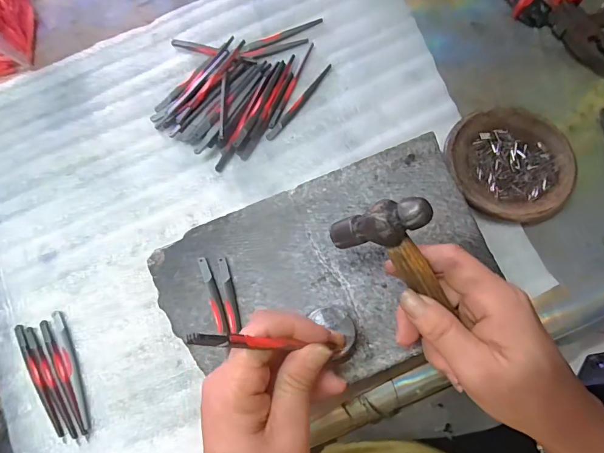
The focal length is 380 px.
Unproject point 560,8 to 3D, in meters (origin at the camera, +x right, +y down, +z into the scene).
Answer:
(0.268, -0.226, 0.395)

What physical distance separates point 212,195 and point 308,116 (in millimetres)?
124

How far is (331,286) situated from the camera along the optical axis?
0.285 m

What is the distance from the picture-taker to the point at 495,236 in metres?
0.350

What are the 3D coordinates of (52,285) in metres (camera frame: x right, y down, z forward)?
(-0.228, 0.054, 0.348)

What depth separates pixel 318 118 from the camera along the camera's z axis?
1.256 feet

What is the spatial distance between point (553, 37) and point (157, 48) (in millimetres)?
423

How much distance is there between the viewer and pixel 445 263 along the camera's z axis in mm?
223

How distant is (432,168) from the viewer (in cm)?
30.4

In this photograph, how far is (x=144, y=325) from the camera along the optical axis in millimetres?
334

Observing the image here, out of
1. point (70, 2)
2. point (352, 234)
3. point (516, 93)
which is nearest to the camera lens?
point (352, 234)

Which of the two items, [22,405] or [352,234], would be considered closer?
[352,234]

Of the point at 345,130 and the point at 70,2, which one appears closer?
the point at 345,130

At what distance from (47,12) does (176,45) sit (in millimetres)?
165

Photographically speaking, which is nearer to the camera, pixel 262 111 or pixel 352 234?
pixel 352 234

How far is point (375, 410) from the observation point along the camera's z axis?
0.319 metres

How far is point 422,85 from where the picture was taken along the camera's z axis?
1.293 ft

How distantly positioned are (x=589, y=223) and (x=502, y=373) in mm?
230

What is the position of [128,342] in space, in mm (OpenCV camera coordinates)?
(-151, 101, 332)

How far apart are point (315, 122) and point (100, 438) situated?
34.0 cm

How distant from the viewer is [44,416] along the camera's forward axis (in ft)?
1.055

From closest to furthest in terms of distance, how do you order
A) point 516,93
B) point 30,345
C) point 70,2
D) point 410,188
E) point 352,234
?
point 352,234 < point 410,188 < point 30,345 < point 516,93 < point 70,2

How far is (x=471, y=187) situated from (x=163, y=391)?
0.325m
